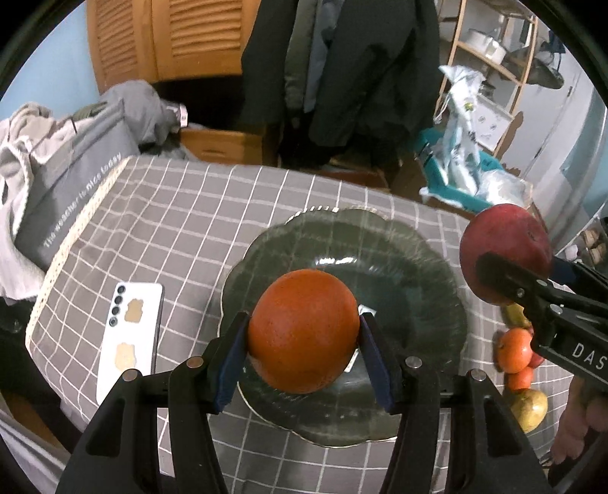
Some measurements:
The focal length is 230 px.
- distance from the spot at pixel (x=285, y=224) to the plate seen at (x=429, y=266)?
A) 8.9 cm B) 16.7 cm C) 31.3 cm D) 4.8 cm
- B) 16.7 cm
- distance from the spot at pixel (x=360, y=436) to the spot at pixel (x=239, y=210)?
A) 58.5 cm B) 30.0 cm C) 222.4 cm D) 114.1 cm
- B) 30.0 cm
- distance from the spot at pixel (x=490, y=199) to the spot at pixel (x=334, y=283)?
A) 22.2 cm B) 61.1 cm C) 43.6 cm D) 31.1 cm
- B) 61.1 cm
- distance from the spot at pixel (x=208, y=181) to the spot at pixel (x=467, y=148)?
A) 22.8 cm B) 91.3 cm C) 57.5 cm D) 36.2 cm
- C) 57.5 cm
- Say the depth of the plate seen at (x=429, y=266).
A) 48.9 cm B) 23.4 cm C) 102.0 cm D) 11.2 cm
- B) 23.4 cm
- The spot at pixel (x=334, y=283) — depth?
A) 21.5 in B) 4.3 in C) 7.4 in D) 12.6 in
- B) 4.3 in
